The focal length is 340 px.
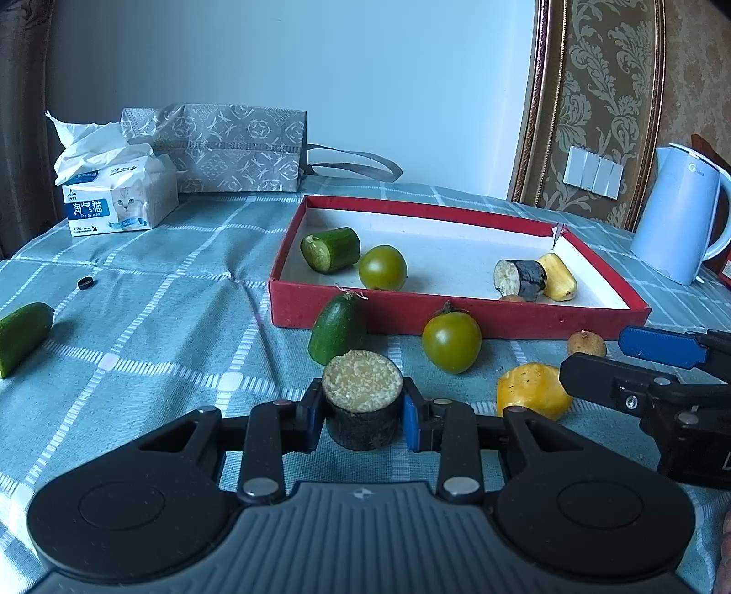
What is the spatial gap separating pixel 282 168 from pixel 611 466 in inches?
18.50

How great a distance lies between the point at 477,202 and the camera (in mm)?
540

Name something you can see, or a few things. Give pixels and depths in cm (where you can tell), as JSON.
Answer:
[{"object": "red box", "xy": [502, 324], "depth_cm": 21.8}, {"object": "dark-skinned round chunk", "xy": [362, 402], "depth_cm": 12.7}, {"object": "small brown fruit", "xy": [586, 344]}, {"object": "green tomato", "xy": [383, 267], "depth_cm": 24.1}, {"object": "checked tablecloth", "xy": [151, 320], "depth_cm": 20.7}]

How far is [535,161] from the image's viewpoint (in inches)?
24.08

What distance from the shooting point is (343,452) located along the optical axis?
0.146 metres

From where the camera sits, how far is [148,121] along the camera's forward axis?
1.207ft

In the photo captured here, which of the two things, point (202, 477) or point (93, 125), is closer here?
point (202, 477)

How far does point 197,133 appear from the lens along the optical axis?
0.394 m

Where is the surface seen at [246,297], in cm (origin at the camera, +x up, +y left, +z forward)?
(0.6, 8.5, 24.0)

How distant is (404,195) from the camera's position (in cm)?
51.0

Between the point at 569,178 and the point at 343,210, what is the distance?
58.2cm

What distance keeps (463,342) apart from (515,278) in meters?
0.107

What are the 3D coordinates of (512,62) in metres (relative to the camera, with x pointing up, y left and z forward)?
(0.532, -0.330, 0.558)

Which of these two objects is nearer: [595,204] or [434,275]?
[434,275]

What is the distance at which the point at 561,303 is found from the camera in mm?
281

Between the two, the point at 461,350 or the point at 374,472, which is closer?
the point at 374,472

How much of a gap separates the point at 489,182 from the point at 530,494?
0.791 metres

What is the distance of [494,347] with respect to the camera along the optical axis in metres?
0.223
